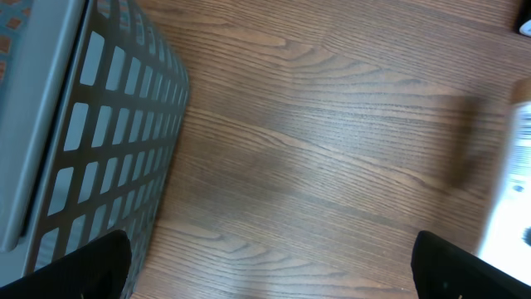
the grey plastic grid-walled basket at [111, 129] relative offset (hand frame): left by 4.0 in, up by 0.3 in and forward by 3.7 in
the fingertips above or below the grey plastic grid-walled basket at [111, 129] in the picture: below
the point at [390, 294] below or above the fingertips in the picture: below
